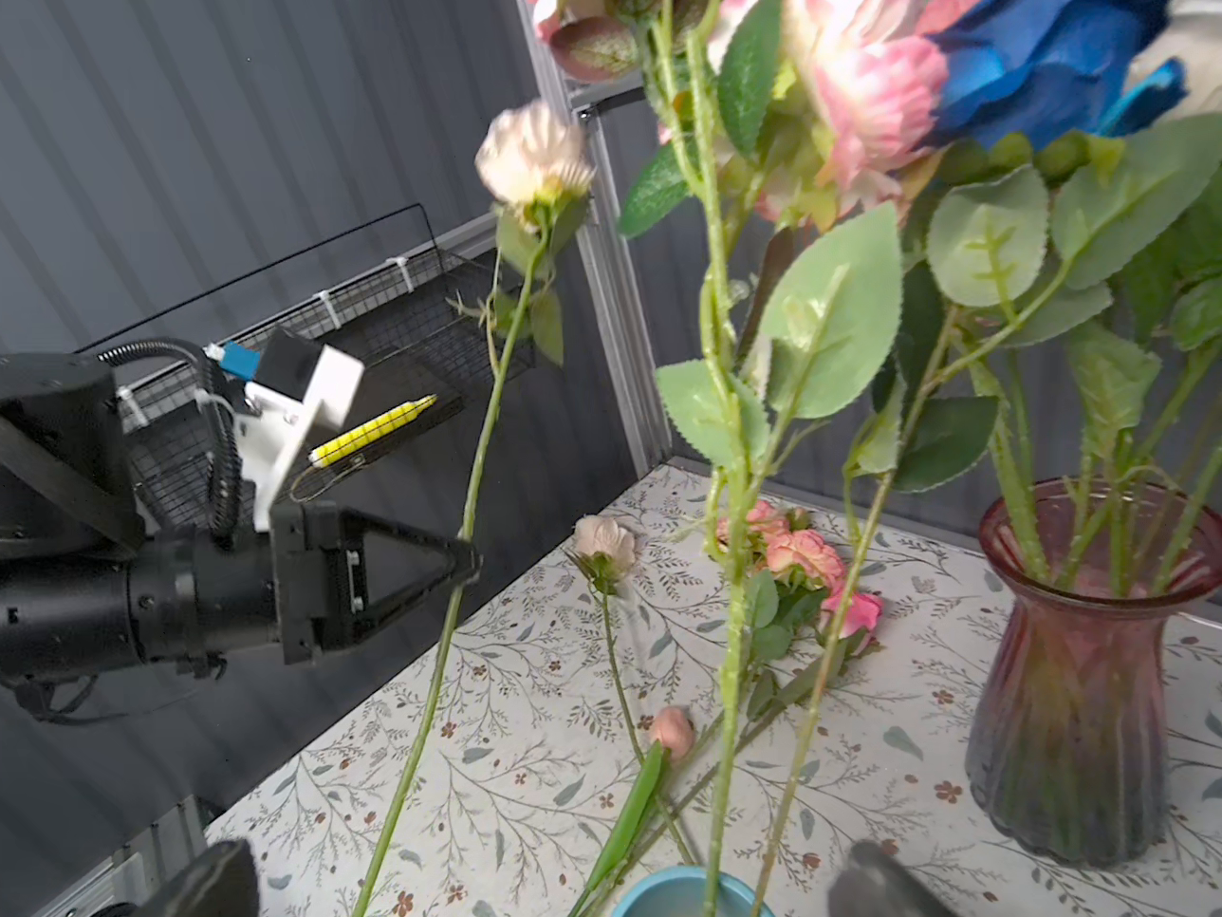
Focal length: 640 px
> the pale rose at <531, 158>, width
Use millimetres.
63 millimetres
> Please identify which of the pale rose at <531, 158> and the dark blue rose at <1044, 46> is nearest the camera.
the dark blue rose
> I'd like to know the distance between the pale rose at <531, 158> and the dark blue rose at <1044, 46>. Use millimetres.
249 millimetres
